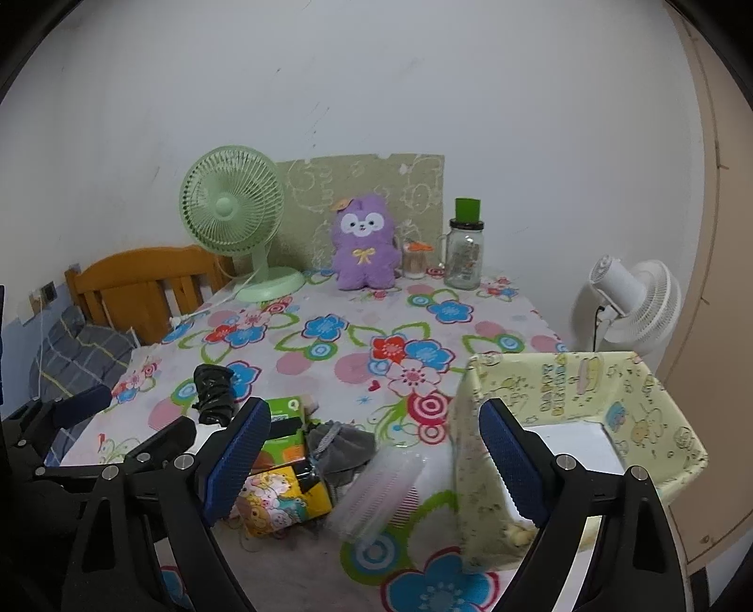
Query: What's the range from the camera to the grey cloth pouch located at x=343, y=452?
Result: The grey cloth pouch located at x=343, y=452 sits about 23 cm away.
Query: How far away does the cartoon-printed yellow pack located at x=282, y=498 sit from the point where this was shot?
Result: The cartoon-printed yellow pack located at x=282, y=498 sits about 19 cm away.
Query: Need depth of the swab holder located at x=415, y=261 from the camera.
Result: Close to 63 cm.
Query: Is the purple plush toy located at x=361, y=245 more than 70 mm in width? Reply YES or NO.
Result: YES
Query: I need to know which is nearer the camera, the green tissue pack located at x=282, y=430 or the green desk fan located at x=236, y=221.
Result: That's the green tissue pack.
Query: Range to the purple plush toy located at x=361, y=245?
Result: Maybe 58 cm.
